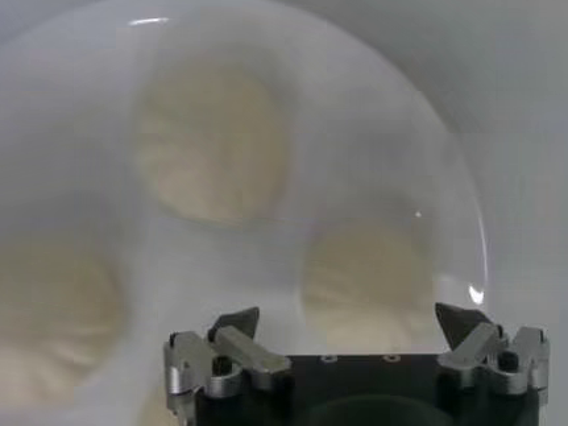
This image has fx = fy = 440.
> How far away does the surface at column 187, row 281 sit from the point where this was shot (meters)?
0.247 meters
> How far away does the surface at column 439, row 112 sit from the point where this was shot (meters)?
0.268 meters
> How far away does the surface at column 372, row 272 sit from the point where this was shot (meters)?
0.260 meters
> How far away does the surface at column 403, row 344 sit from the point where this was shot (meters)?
0.265 meters
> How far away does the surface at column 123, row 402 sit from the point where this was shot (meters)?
0.245 meters
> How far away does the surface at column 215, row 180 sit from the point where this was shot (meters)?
0.243 meters
